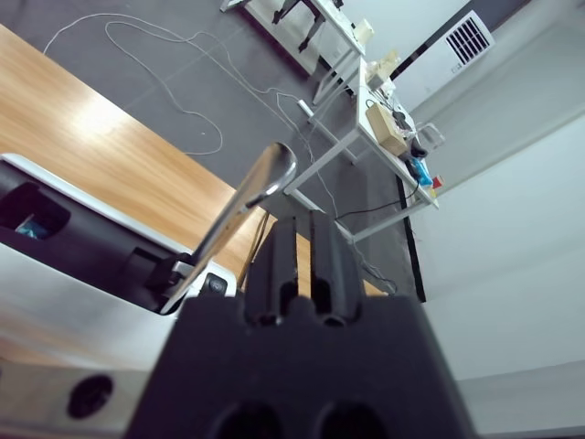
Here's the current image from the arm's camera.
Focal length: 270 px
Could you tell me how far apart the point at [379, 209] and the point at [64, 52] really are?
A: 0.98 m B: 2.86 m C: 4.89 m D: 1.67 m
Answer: B
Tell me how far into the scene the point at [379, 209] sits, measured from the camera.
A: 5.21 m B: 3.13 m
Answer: B
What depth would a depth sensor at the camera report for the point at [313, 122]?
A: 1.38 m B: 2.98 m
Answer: B
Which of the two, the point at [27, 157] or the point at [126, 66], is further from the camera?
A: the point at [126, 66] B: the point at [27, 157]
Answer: A
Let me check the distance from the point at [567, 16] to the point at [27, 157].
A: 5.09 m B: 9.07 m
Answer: A
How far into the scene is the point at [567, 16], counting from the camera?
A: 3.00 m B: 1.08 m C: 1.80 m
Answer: A
